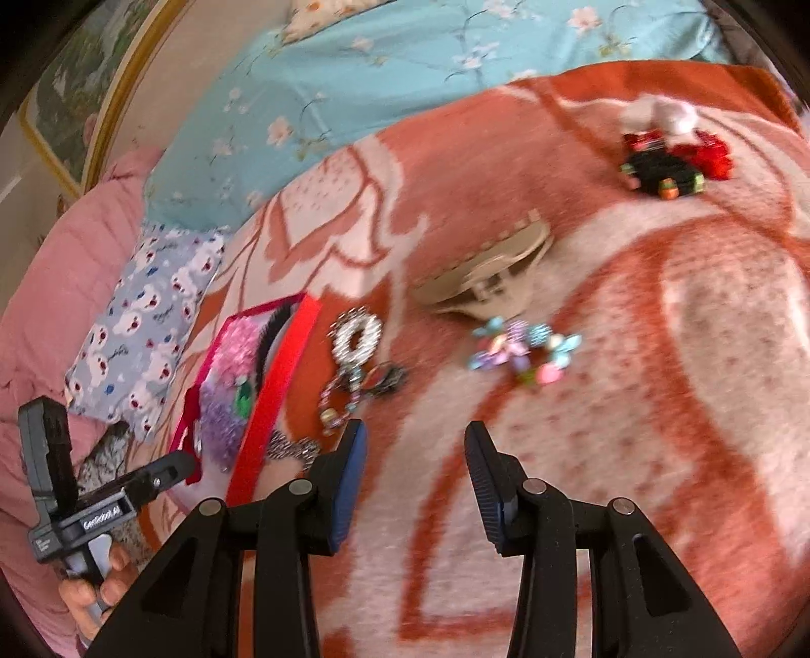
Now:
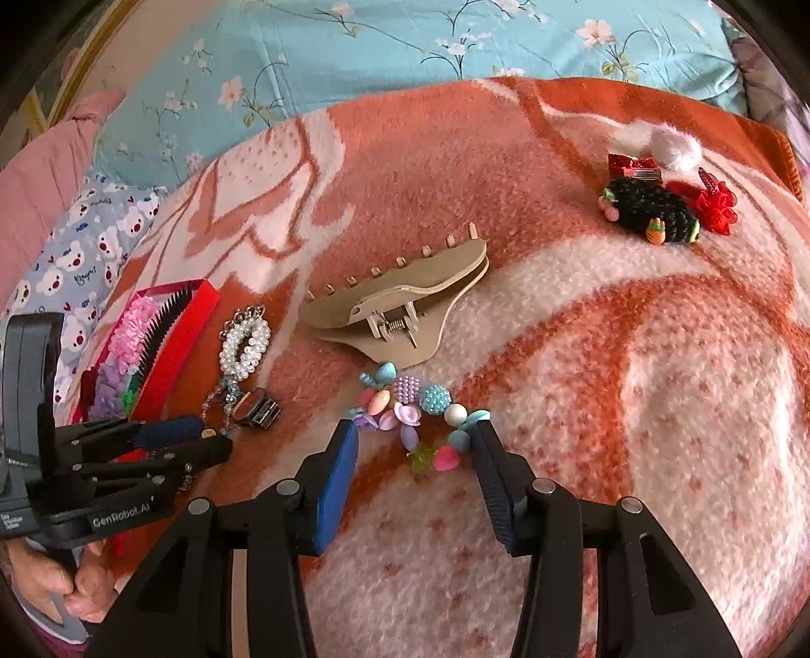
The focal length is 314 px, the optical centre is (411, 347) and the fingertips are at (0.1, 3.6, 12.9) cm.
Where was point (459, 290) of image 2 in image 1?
[534, 258]
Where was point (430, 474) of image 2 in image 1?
[541, 386]
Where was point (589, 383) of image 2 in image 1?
[638, 305]
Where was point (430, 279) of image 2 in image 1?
[514, 251]
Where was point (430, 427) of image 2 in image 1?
[535, 353]
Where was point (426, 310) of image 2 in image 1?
[515, 275]
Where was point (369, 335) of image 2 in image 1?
[474, 300]
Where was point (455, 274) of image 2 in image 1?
[531, 245]
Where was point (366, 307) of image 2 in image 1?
[472, 276]
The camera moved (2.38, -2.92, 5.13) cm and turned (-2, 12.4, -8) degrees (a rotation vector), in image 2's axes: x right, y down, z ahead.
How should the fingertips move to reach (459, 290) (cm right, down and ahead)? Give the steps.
Match in image 1: (534, 258)
Lens distortion: too large to triangulate
Depth ≈ 14.9 cm
Right of the camera ≈ 2.4 cm
Down from the camera ≈ -2.8 cm
Offset = (right, down, depth) - fingertips = (2.4, -2.8, 14.9) - (0.1, 3.6, 12.9) = (2.3, -6.4, 2.0) cm
Would the fingertips close on that exact spot? no
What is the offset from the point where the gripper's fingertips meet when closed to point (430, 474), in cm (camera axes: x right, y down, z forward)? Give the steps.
Match in image 1: (541, 386)
Lens distortion: small
With the camera's turn undone = (541, 386) rotated by (2, -12.4, 8) degrees = (461, 385)
Shift in y = 385 - 474 = -89 px
Pixels from centre = 385 - 347 = 38 px
Depth = (focal length × move down - pixels from centre × move ahead) / shift = (314 × (-2.92) - 38 × 5.13) / (-89) = (-916.88 - 194.94) / (-89) = -1111.82 / (-89) = 12.5 cm
Right of the camera ≈ 0.8 cm
Down from the camera ≈ 5.4 cm
Offset = (right, down, depth) - fingertips = (0.8, 5.4, 12.5) - (0.1, 3.6, 12.9) = (0.7, 1.8, -0.4) cm
Would the fingertips close on that exact spot? maybe
